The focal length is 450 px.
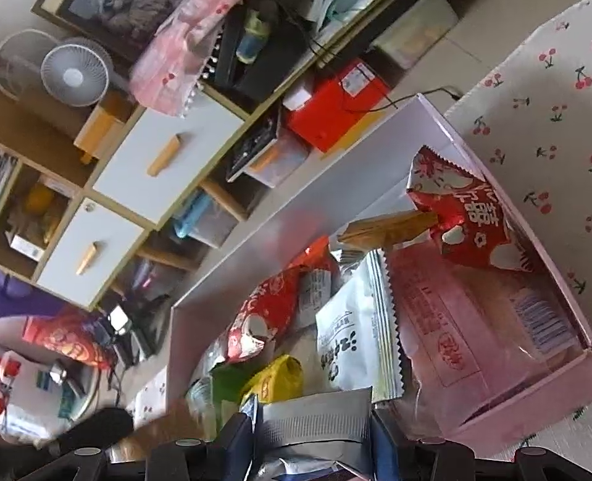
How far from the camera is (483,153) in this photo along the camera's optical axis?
0.866 ft

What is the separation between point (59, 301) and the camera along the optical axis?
4.353 feet

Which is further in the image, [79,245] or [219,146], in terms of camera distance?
[79,245]

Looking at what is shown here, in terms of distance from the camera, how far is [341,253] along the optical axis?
0.872 feet

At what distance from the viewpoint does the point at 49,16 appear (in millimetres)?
981

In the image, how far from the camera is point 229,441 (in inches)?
3.91

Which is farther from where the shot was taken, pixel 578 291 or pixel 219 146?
pixel 219 146

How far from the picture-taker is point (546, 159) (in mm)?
225

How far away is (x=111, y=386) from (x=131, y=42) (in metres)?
1.078

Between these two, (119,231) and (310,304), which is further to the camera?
(119,231)

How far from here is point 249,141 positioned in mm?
1078

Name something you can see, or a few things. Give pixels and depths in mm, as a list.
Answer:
- silver packet (311, 432): 114 mm
- crowded pink box (523, 414): 142 mm

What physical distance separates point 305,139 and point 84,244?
64.0cm

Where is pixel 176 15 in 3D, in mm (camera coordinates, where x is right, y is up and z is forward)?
(-266, 512, 925)

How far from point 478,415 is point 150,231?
1.119 m

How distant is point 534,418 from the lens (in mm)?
146

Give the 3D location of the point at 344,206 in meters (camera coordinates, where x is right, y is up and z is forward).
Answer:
(0.033, 0.023, 0.312)

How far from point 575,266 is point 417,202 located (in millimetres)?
80
